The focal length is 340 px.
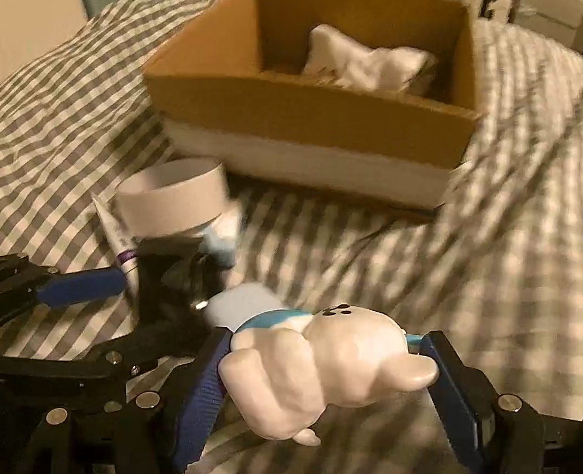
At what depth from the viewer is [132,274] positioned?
0.202m

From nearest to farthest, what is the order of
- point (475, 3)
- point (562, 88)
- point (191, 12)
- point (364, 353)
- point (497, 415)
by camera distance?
point (497, 415) < point (364, 353) < point (562, 88) < point (191, 12) < point (475, 3)

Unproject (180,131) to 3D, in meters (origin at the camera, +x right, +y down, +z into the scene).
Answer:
(-0.084, -0.078, 0.233)

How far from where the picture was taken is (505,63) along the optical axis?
297mm

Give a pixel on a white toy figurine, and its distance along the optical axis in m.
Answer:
[329,360], 0.094 m

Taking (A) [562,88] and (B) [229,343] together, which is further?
(A) [562,88]

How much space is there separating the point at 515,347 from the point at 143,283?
200mm

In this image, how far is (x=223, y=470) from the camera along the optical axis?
0.454 feet

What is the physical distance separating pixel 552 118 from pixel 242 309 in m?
0.335

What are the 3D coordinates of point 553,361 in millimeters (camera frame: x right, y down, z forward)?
(94, 46, 89)

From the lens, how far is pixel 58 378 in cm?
9.5

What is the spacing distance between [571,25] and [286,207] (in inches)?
80.21

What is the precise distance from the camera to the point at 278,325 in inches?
4.20

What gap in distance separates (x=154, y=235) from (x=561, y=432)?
221 mm

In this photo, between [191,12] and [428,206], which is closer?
[428,206]

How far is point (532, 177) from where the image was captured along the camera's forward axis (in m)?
0.208

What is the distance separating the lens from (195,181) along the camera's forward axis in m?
0.199

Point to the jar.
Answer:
[173, 200]

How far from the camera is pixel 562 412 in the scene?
71 mm
